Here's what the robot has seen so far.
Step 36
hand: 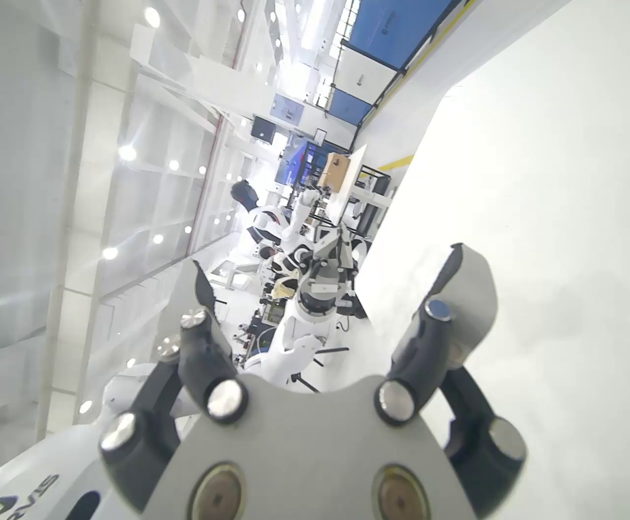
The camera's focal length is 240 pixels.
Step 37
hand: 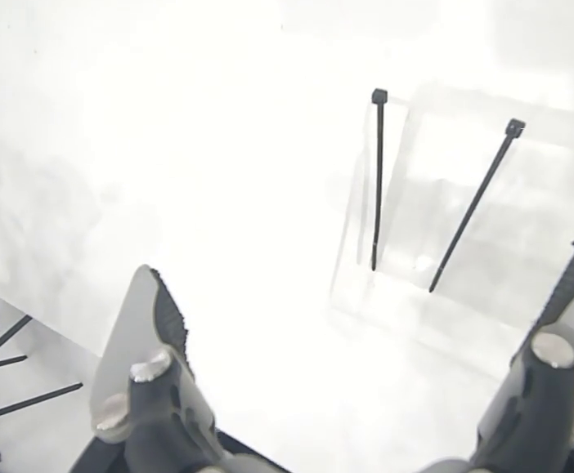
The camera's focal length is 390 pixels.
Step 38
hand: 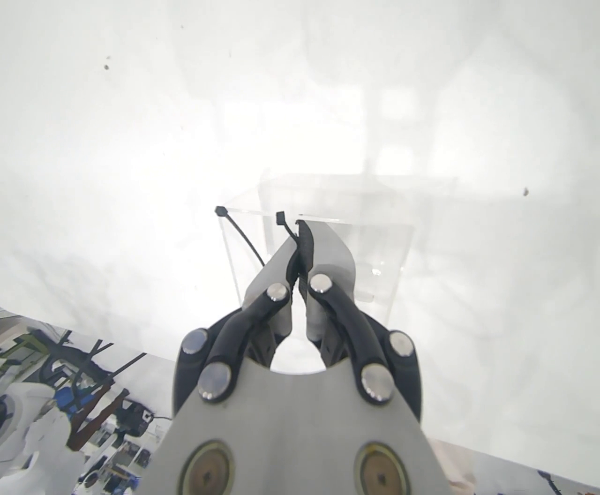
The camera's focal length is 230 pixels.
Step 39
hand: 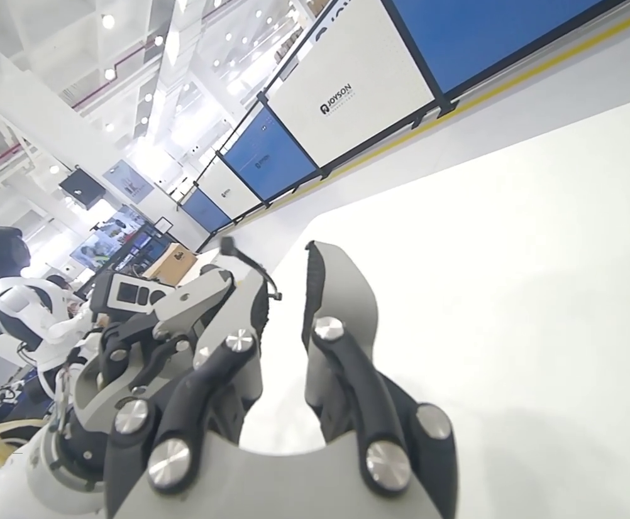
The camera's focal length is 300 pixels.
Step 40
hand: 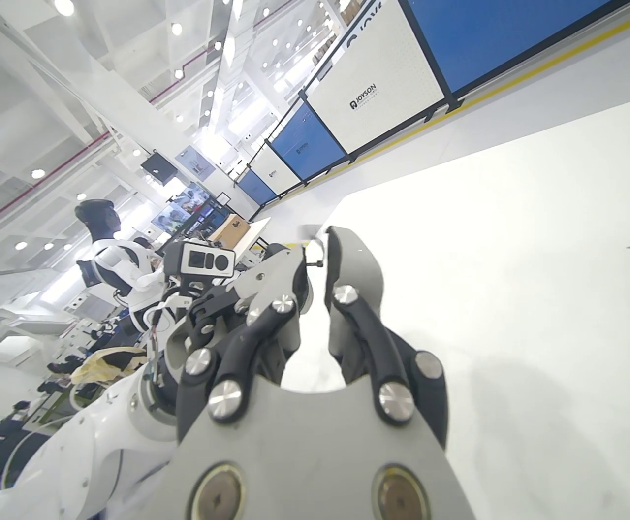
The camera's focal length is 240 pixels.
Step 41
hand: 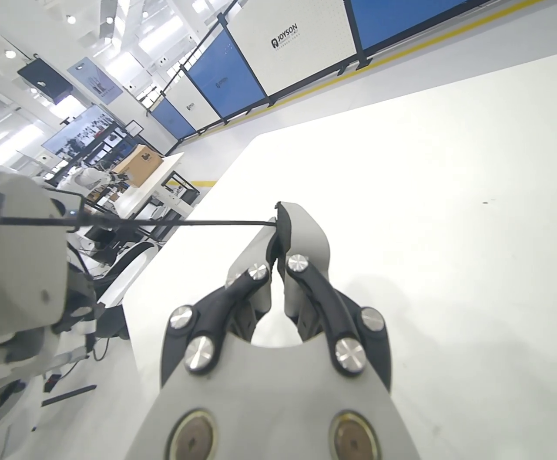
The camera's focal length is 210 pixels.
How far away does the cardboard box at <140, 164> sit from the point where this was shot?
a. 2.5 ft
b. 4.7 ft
b
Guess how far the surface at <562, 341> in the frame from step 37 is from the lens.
0.2 ft
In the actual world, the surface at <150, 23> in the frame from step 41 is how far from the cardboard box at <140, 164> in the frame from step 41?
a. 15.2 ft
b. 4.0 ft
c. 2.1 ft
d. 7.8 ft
a
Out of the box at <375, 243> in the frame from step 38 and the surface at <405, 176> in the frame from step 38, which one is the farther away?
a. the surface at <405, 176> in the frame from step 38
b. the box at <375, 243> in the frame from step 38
b
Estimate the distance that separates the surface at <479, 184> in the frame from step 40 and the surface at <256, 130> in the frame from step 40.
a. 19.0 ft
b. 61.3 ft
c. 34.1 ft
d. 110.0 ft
a
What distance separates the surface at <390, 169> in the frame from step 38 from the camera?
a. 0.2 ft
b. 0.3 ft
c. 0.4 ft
c
